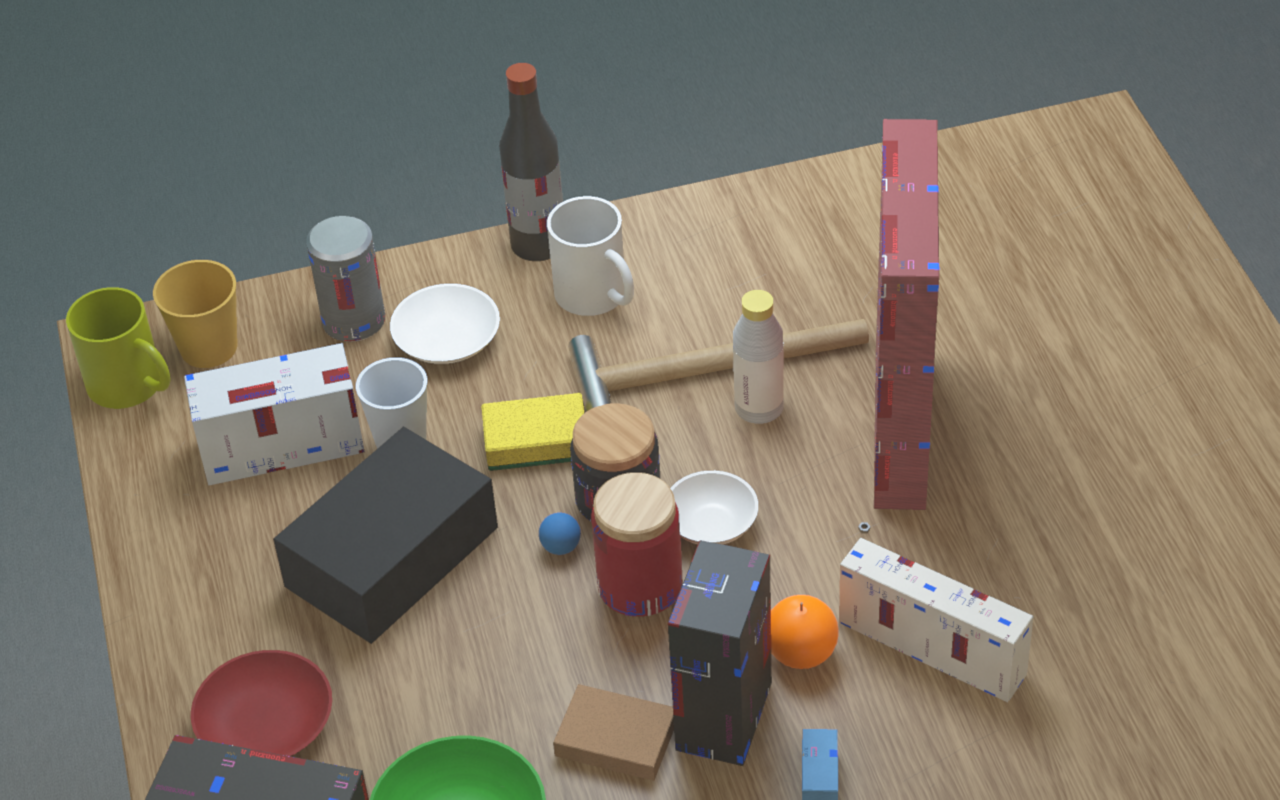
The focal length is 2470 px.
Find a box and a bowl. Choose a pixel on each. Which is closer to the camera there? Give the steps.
Box: pixel (615, 732), depth: about 216.5 cm
Bowl: pixel (444, 323), depth: about 255.4 cm
Compare the depths: 216.5 < 255.4
Answer: box
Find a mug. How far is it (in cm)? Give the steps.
Position in the image: (116, 348)
Opposite edges: (97, 289), (135, 405)
Apparent size = sqrt((135 - 97)^2 + (405 - 289)^2) = 122 px
Physical size: about 12.2 cm
Distance = focal length * physical size / apparent size = 2470 * 12.2 / 122 = 247.0 cm
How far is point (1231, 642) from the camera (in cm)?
222.9
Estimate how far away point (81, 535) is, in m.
3.448
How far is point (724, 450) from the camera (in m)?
2.419
